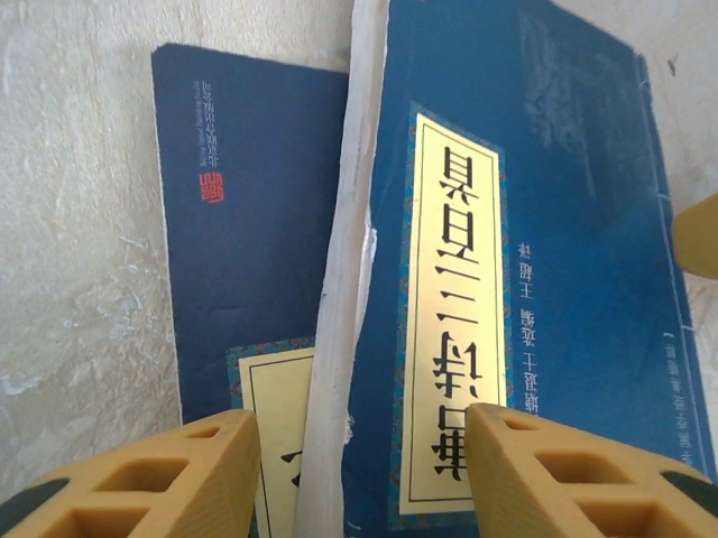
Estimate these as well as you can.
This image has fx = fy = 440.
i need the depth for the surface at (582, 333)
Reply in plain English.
The depth is 122 millimeters.
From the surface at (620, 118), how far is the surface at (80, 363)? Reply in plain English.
Best guess: 186 millimeters.
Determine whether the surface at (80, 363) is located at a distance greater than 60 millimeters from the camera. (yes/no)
Yes
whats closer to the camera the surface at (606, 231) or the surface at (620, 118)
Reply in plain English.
The surface at (606, 231) is closer.
